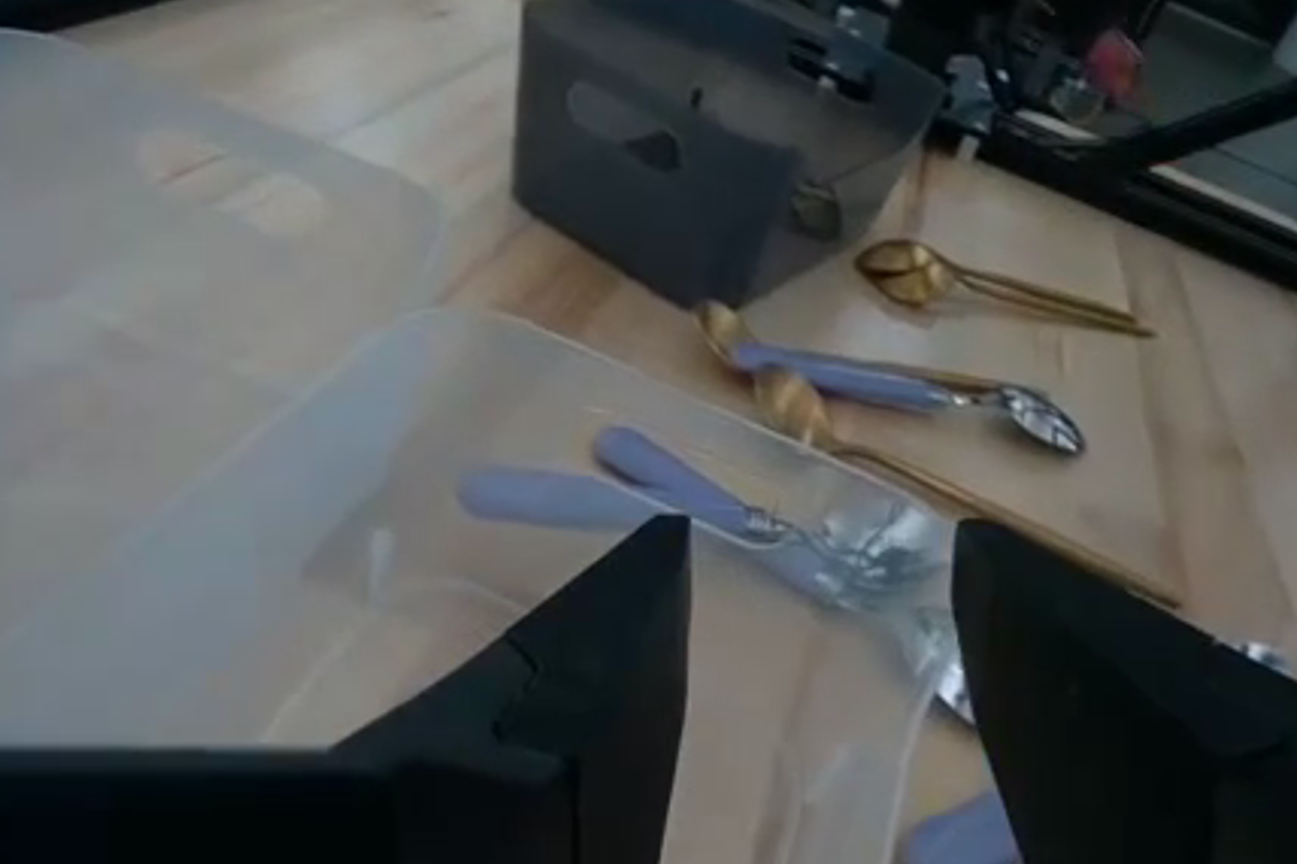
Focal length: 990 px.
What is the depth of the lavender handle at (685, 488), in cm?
32.1
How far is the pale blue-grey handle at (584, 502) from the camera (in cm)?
27.4
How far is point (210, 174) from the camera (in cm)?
36.0
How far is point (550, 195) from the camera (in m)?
0.407
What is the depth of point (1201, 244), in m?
0.667
